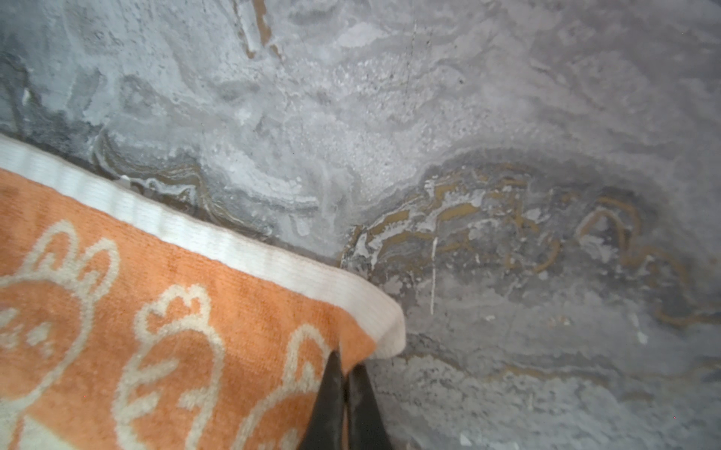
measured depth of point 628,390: 8.7 centimeters
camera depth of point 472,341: 9.3 centimeters
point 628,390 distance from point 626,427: 1.2 centimeters
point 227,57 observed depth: 10.3 centimeters
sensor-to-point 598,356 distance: 8.8 centimeters
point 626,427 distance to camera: 8.7 centimeters
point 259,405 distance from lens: 9.1 centimeters
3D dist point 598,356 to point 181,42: 19.5 centimeters
